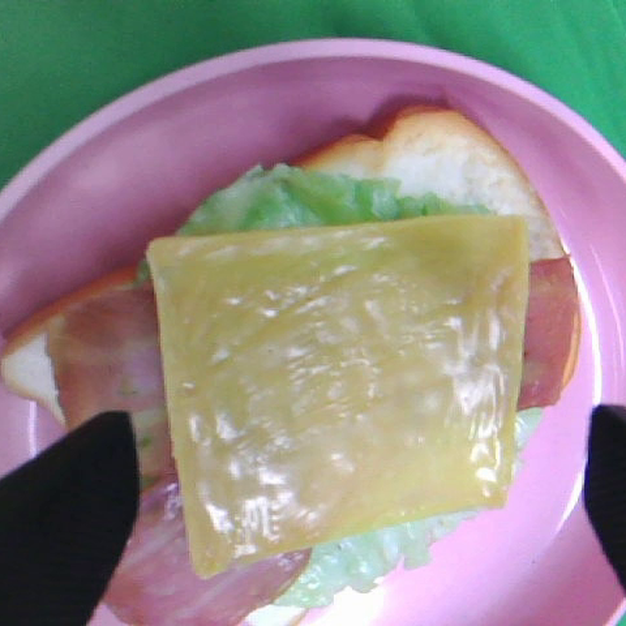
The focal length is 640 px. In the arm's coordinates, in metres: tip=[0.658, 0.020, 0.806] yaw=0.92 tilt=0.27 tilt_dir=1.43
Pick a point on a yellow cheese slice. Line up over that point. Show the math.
Yellow cheese slice: pixel (343, 359)
Where the gripper would land: (320, 379)
Gap right in the image ≈ 0.006 m
Gap up in the image ≈ 0.006 m
Image right, in the arm's axes = (cos(yaw), sin(yaw)) = (cos(0.92), sin(0.92)) = (0.606, 0.796)
Image up, in the arm's axes = (-sin(yaw), cos(yaw)) = (-0.796, 0.606)
Move = gap right × image right + gap up × image up = 0.006 × (0.606, 0.796) + 0.006 × (-0.796, 0.606) = (-0.001, 0.008) m
New position = tip + move = (0.658, 0.020) + (-0.001, 0.008) = (0.657, 0.028) m
Length of the move = √((-0.001)² + 0.008²) = 0.008 m
Lined up to begin with (within 0.02 m)? 0.008 < 0.02, so yes
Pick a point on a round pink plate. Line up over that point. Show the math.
Round pink plate: pixel (125, 175)
Where the gripper would land: (320, 379)
Gap right in the image ≈ -0.043 m
Gap up in the image ≈ 0.048 m
Image right, in the arm's axes = (cos(yaw), sin(yaw)) = (cos(0.92), sin(0.92)) = (0.606, 0.796)
Image up, in the arm's axes = (-sin(yaw), cos(yaw)) = (-0.796, 0.606)
Move = gap right × image right + gap up × image up = -0.043 × (0.606, 0.796) + 0.048 × (-0.796, 0.606) = (-0.064, -0.005) m
New position = tip + move = (0.658, 0.020) + (-0.064, -0.005) = (0.594, 0.015) m
Length of the move = √((-0.064)² + (-0.005)²) = 0.064 m
Lined up to begin with (within 0.02 m)? 0.064 ≥ 0.02, so no
